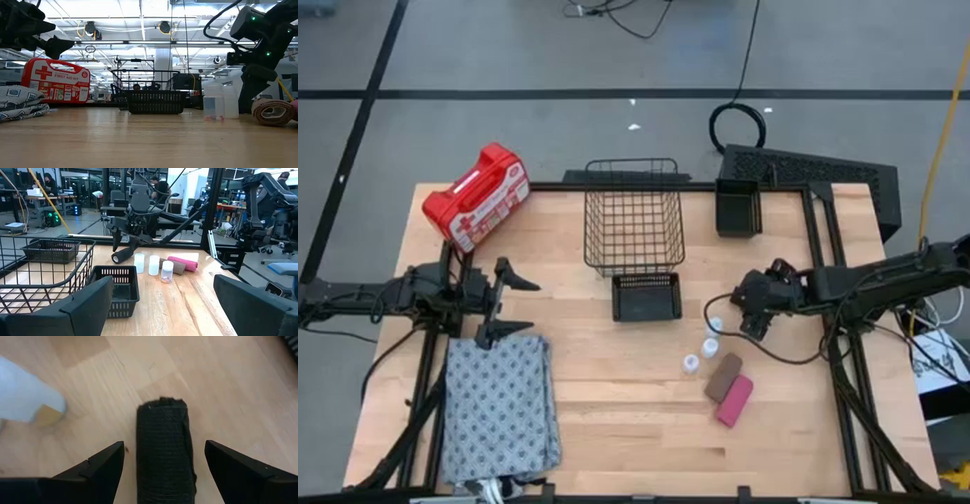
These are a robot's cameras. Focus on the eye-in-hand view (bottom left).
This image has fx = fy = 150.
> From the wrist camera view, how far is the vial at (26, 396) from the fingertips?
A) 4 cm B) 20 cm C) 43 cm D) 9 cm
D
